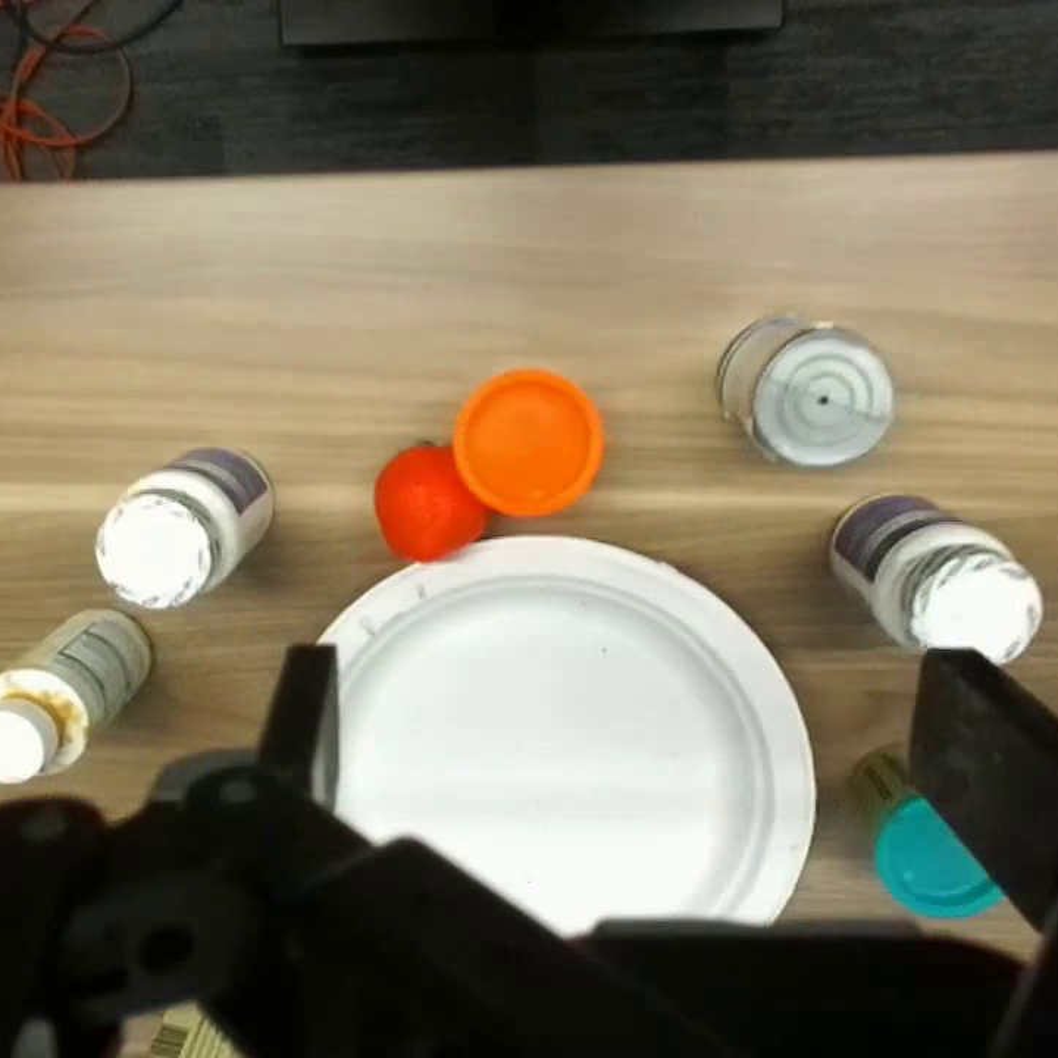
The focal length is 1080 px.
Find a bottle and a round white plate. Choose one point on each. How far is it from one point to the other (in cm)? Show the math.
Bottle: at (65, 688), depth: about 37.8 cm
Round white plate: at (575, 732), depth: about 44.6 cm
Offset in the image plane: about 19.0 cm
Depth offset = 44.6 - 37.8 = 6.8 cm
Straight-line distance = sqrt(offset in the image plane^2 + depth offset^2) = sqrt(19.0^2 + 6.8^2) = 20.2 cm
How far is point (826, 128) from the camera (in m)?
1.375
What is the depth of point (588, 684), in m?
0.440
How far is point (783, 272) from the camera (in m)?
0.399
